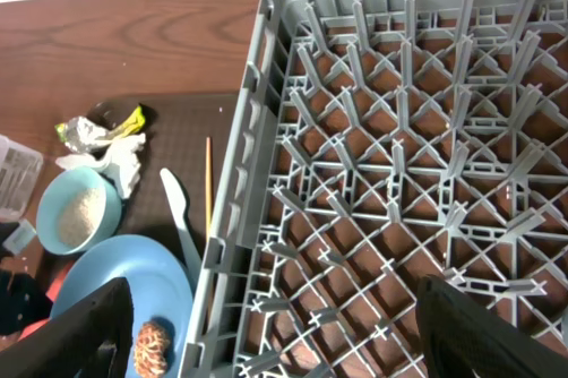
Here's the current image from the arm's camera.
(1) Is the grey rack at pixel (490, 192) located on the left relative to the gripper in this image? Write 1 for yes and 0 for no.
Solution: 0
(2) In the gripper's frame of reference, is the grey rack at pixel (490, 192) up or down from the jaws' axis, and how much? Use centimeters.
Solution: down by 10 cm
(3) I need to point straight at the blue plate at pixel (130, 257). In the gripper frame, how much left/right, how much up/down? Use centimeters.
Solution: left by 19 cm, down by 22 cm
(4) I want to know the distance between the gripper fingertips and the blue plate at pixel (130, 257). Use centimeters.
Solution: 41 cm
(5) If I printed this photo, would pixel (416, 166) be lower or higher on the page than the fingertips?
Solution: higher
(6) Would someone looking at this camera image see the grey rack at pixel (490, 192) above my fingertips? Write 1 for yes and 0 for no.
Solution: 1
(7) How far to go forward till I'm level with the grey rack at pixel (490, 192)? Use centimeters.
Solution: 25 cm
